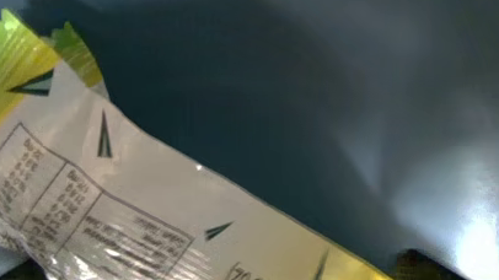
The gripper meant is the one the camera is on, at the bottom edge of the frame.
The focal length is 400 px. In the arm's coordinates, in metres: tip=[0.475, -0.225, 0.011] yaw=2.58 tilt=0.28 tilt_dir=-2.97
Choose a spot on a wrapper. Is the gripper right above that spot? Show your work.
Wrapper: pixel (188, 272)
Going straight down, the gripper lands at: (218, 273)
Offset right in the picture ≈ -0.009 m
Offset up in the picture ≈ 0.011 m
Picture right, in the arm's axes = (cos(yaw), sin(yaw)) = (cos(2.58), sin(2.58)) = (-0.846, 0.533)
Picture up, in the arm's axes = (-sin(yaw), cos(yaw)) = (-0.533, -0.846)
Move = offset right × picture right + offset up × picture up = -0.009 × (-0.846, 0.533) + 0.011 × (-0.533, -0.846) = (0.002, -0.014) m
New position = tip + move = (0.475, -0.225) + (0.002, -0.014) = (0.477, -0.239) m
Length of the move = √(0.002² + (-0.014)²) = 0.014 m
Lined up (within 0.02 m)? 0.014 < 0.02, so yes
